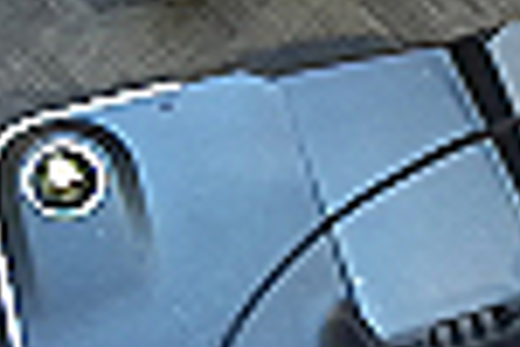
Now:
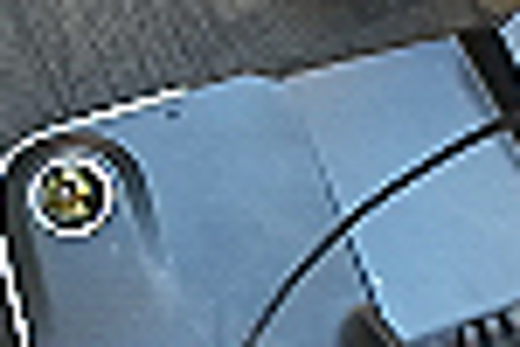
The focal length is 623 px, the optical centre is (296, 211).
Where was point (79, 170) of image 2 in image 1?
moved
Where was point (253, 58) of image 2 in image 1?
hidden
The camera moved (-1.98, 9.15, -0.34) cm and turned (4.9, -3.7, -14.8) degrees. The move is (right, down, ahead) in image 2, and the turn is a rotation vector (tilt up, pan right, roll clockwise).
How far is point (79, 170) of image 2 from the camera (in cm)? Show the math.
Same point in image 1: it moved, so can't triangulate
Depth by eye ≈ 42.0 cm
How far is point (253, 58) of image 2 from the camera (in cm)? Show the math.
Same point in image 1: hidden, so can't triangulate
Depth by eye ≈ 74.2 cm
